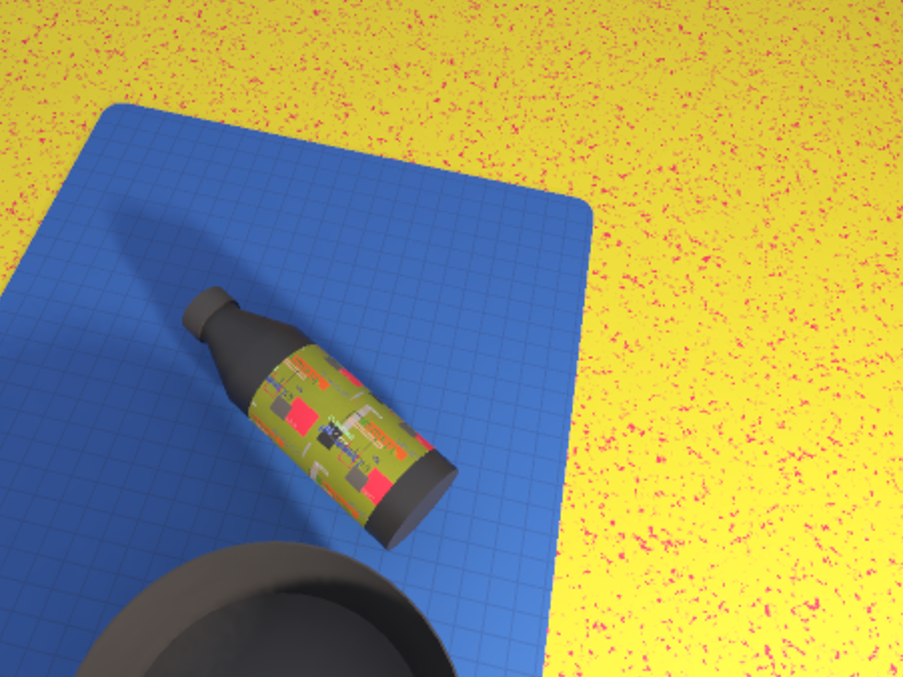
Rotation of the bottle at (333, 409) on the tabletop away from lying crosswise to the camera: 41 degrees
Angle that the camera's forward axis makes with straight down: 30 degrees
